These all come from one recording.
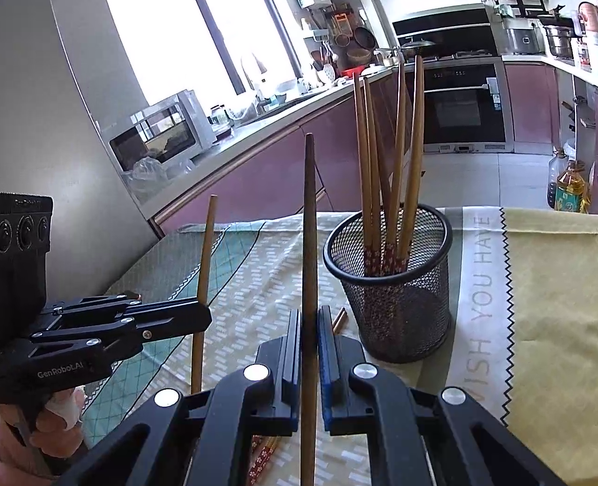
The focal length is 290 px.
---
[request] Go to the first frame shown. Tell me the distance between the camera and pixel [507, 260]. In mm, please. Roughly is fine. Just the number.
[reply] 229
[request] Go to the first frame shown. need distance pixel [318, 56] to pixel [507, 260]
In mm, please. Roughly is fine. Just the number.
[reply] 2293
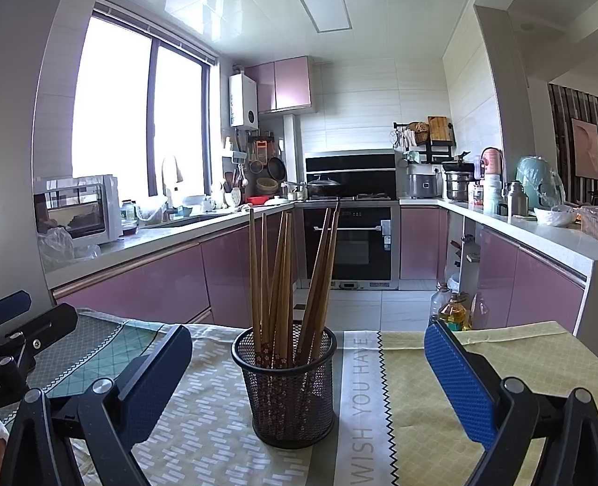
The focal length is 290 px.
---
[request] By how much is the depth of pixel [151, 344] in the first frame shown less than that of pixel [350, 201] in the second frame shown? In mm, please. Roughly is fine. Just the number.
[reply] 2024
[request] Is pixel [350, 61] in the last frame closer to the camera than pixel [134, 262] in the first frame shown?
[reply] no
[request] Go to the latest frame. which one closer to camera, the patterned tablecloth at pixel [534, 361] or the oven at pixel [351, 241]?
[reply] patterned tablecloth
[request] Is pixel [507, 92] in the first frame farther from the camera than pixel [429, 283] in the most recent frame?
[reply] no
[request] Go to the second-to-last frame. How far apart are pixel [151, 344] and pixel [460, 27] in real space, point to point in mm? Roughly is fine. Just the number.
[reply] 2780
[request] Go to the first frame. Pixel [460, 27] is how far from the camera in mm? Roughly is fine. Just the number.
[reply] 1599
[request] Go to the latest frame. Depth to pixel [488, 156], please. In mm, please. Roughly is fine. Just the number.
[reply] 1397
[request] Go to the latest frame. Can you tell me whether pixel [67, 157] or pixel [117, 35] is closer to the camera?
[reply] pixel [67, 157]
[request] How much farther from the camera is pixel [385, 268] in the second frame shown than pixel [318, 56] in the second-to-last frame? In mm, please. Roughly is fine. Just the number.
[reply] 443
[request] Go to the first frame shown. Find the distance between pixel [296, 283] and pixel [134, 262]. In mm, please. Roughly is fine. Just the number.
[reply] 436
